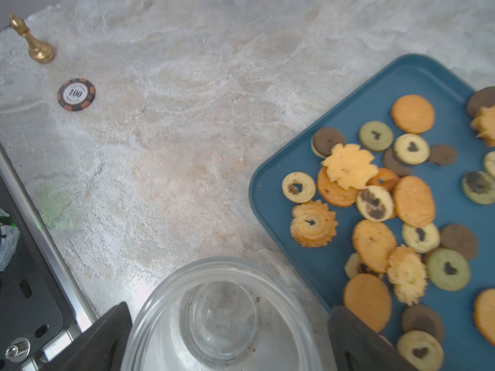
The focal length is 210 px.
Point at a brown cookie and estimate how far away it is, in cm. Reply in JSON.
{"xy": [459, 240], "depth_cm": 19.1}
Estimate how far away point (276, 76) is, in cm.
25.1
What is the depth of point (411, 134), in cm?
22.0
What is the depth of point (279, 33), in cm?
27.1
